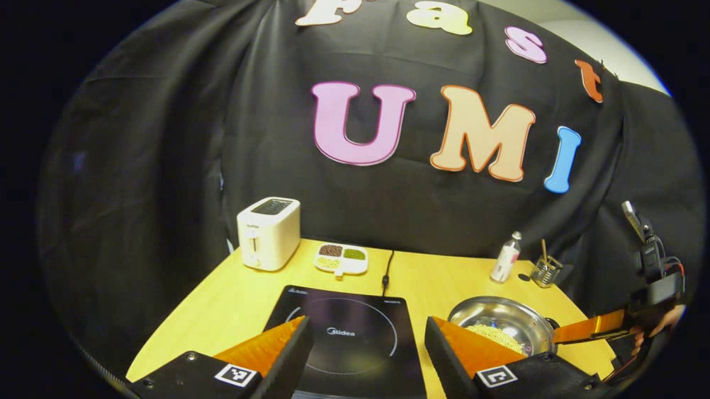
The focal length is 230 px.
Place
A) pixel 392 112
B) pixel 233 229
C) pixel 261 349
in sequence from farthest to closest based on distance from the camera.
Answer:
1. pixel 233 229
2. pixel 392 112
3. pixel 261 349

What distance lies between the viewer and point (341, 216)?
761 millimetres

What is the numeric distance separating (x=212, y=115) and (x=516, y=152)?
105.2cm

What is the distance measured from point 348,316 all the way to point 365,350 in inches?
3.52

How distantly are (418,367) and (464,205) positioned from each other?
1.940 ft

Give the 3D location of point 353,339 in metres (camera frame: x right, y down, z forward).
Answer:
(-0.005, 0.260, 0.308)

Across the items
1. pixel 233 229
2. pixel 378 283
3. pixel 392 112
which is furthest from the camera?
pixel 233 229

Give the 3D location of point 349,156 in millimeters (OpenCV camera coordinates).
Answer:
(-18, -154, 706)

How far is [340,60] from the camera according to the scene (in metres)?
0.623

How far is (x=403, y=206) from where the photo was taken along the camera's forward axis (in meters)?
0.726

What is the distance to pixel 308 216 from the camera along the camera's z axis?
775 mm

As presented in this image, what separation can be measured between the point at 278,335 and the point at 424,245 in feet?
2.356

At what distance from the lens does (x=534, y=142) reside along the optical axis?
58.0 cm

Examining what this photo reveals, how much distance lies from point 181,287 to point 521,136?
131.1cm

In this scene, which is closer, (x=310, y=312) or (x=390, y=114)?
(x=310, y=312)

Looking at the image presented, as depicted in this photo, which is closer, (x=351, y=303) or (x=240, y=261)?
(x=351, y=303)

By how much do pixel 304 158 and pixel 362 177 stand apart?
0.205 meters

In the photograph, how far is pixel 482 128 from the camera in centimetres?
59.8

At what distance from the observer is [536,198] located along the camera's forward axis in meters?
0.640

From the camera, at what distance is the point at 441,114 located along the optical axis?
625 mm

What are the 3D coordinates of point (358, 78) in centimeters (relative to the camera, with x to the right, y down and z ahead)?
(0.4, -44.3, 63.5)

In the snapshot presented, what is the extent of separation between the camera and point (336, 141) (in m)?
0.699

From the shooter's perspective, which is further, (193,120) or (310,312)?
(193,120)
